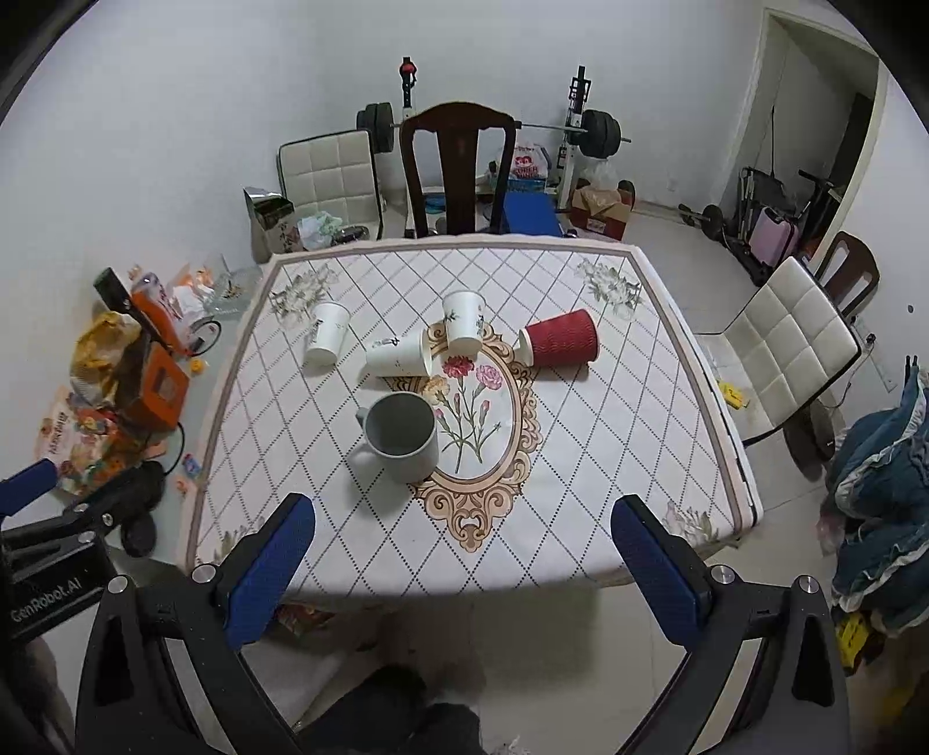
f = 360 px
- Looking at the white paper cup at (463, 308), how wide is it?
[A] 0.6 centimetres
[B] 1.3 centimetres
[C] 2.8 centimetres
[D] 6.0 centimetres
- D
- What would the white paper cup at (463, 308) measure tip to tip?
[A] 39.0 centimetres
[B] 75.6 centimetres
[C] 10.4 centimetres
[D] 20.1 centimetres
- C
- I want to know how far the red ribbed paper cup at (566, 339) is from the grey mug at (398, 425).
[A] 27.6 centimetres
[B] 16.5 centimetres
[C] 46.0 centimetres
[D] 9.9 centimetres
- A
